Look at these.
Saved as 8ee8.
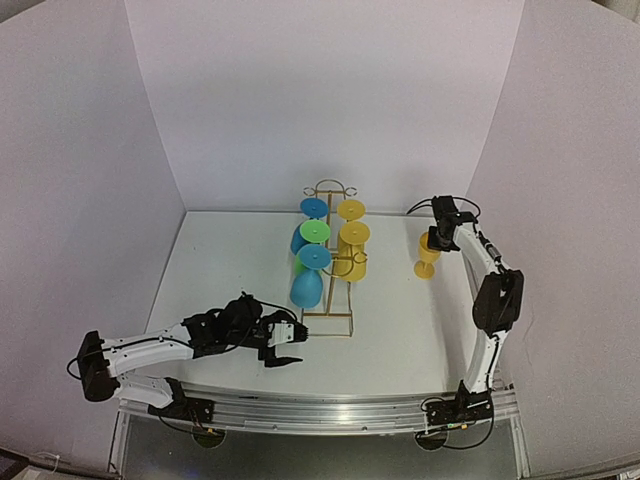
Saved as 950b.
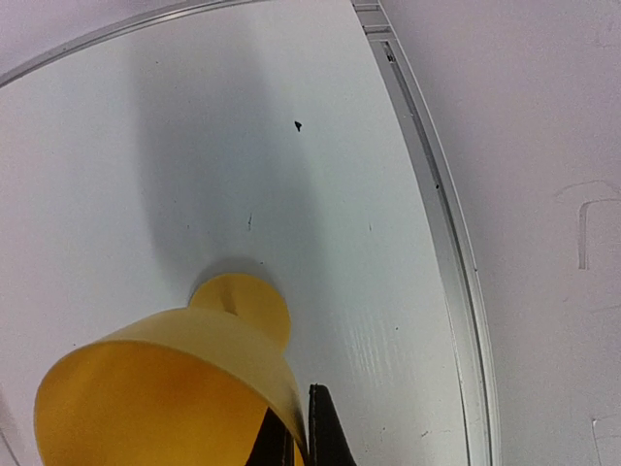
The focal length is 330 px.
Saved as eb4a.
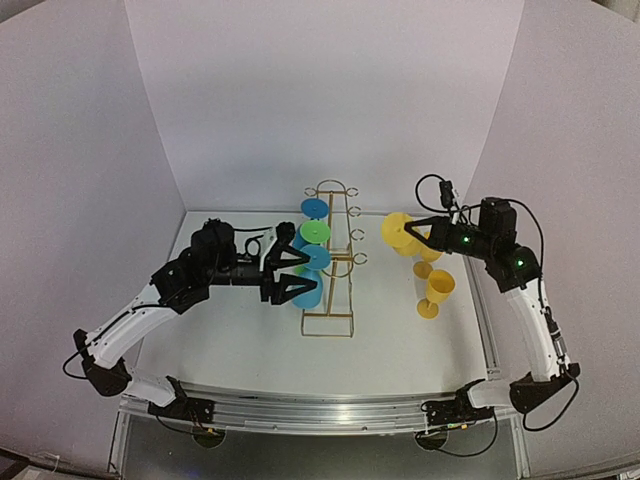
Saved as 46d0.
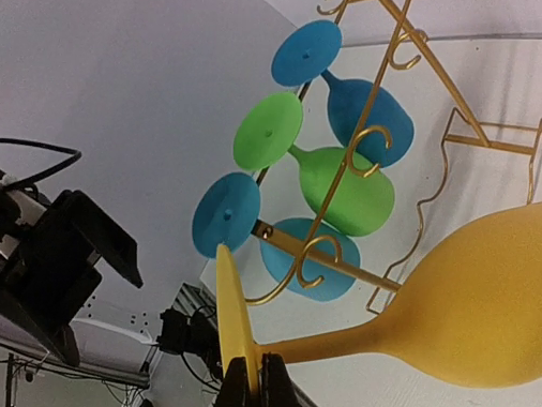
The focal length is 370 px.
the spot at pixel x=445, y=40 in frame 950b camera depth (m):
0.22
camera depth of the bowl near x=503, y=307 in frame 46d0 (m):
0.11
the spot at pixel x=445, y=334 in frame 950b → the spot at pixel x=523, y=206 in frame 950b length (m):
0.12
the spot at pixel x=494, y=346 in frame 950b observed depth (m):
0.27
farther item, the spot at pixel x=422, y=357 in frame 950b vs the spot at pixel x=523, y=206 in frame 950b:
spot at pixel x=422, y=357 in frame 950b
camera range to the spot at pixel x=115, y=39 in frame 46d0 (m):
0.70
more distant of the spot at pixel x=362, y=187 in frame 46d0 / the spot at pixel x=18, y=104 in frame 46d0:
spot at pixel x=18, y=104 in frame 46d0
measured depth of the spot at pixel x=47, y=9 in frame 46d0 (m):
0.60
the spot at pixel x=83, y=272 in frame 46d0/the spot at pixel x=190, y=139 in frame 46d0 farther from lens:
spot at pixel x=190, y=139 in frame 46d0
